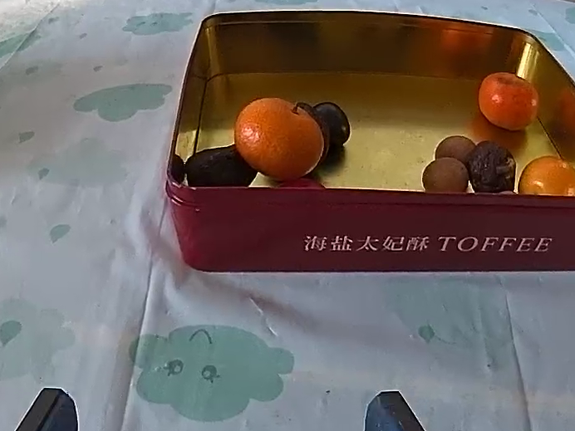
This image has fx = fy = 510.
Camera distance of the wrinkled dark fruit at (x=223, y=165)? About 24.8 cm.
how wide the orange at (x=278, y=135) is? Somewhere near 4.3 cm.
